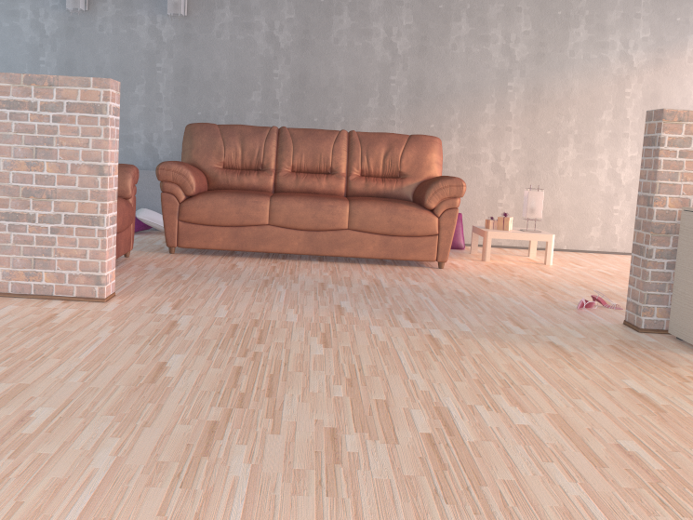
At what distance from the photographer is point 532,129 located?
7.53 meters

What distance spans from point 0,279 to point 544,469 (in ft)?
9.21

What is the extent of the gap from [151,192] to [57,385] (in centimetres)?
493

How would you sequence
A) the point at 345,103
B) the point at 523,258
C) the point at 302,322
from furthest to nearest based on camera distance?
the point at 345,103 > the point at 523,258 > the point at 302,322

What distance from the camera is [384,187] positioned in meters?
6.38

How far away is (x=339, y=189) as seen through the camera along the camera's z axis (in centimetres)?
637

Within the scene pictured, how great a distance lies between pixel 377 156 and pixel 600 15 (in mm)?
2604

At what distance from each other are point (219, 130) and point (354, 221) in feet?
4.82

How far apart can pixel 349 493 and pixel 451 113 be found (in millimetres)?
5969

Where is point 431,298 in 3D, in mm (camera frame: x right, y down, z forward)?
(469, 212, 4627)

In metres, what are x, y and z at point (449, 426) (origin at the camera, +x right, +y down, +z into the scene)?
(0.30, 0.48, 2.41)

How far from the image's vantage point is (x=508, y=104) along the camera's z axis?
24.6 feet

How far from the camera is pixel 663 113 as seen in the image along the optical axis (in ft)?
12.8

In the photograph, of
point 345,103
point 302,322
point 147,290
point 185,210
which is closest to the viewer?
point 302,322

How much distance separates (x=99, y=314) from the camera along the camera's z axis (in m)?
3.61

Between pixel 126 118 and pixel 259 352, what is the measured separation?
482 centimetres

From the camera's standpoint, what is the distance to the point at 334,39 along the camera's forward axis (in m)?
7.35

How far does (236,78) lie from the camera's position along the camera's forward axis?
24.1 feet

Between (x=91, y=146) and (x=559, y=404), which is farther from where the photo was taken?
(x=91, y=146)

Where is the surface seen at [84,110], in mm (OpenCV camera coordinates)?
(-1223, -698, 3781)

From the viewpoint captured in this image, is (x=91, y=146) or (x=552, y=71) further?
(x=552, y=71)

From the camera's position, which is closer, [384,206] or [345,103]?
[384,206]

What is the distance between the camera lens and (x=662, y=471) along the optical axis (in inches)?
85.6
